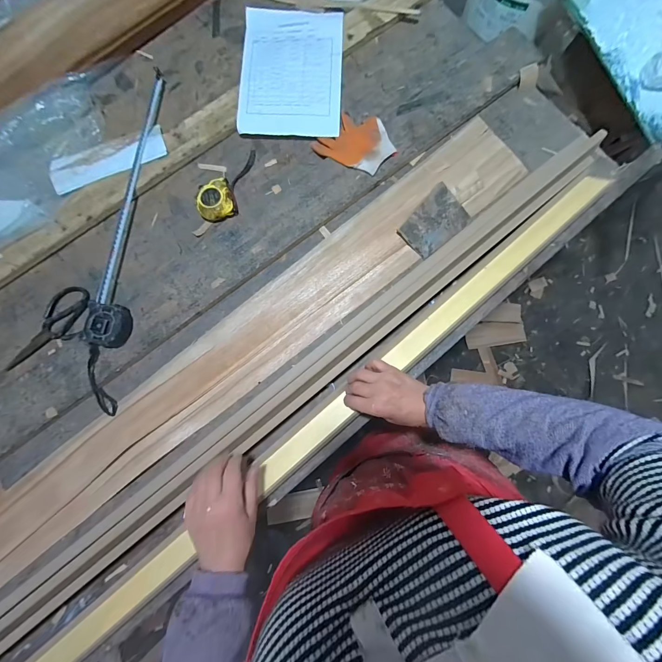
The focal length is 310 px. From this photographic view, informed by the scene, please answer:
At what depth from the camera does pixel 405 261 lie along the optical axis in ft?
1.98

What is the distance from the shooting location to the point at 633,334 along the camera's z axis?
4.814 feet

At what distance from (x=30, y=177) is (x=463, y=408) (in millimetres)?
958

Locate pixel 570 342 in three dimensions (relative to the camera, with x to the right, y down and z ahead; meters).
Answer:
(1.139, 0.056, 1.451)

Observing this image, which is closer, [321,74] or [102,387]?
[102,387]

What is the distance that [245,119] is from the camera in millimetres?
645

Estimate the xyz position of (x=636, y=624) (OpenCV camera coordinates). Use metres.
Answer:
(0.153, 0.147, 0.153)

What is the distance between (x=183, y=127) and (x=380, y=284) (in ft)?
1.74

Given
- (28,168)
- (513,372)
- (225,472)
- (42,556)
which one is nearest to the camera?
(225,472)

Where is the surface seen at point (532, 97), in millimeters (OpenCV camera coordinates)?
(438, -508, 664)

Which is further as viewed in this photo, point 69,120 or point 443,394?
point 69,120

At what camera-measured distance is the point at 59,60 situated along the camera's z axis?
25.76 inches

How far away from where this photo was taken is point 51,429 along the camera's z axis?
1.916 feet

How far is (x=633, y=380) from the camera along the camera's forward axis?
1.43 meters

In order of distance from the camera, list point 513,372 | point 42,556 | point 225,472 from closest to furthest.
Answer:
point 225,472
point 42,556
point 513,372

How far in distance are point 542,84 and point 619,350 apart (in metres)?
1.21

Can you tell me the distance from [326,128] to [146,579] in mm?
903

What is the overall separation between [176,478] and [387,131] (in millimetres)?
776

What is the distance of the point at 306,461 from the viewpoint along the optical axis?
52.4 cm

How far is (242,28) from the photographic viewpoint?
0.70 metres

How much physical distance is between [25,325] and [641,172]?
125.3 cm

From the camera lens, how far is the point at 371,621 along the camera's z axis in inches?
8.03

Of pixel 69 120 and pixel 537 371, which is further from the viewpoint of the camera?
pixel 537 371
